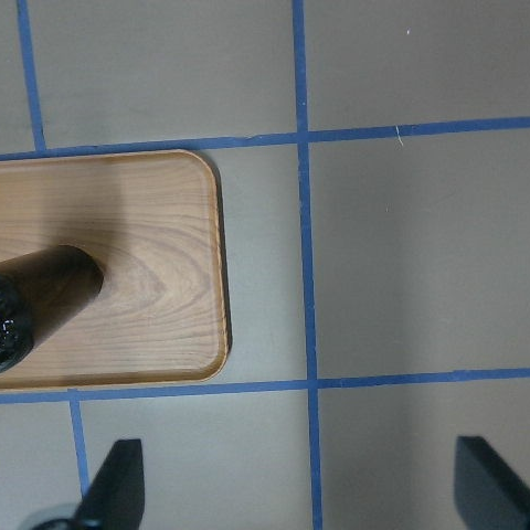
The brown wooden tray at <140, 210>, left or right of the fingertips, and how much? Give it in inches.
Left 4.8 in.

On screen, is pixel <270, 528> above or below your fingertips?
Below.

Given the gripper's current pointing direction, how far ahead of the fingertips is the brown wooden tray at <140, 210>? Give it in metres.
About 0.330 m.

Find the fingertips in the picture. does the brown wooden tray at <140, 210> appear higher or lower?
Higher.

